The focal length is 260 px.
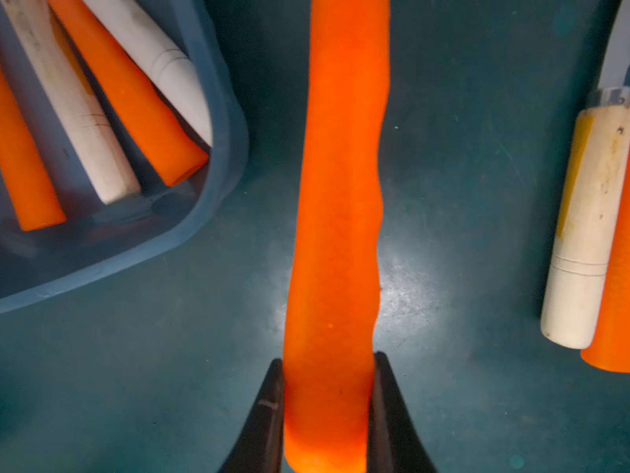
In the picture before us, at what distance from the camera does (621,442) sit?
201 mm

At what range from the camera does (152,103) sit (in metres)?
0.16

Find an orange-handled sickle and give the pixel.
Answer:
[336, 205]

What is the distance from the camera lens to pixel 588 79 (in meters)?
0.15

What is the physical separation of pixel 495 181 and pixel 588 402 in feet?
0.56

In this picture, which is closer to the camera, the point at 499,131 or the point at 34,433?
the point at 499,131

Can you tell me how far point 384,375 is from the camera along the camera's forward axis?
0.08 meters

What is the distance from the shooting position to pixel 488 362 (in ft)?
0.65

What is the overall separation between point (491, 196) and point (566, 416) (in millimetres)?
169

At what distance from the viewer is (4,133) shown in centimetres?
17.3

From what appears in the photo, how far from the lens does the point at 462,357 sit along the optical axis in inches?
7.87

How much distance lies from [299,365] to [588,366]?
234 millimetres

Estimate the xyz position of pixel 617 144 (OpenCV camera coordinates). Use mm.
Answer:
(157, -45, 137)

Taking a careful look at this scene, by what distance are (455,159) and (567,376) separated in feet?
0.56

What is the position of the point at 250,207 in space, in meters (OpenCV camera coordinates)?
(-0.047, -0.020, 0.192)

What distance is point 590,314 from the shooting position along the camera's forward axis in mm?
160

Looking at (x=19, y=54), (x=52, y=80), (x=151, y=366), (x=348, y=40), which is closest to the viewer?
(x=348, y=40)

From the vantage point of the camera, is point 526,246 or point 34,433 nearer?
point 526,246
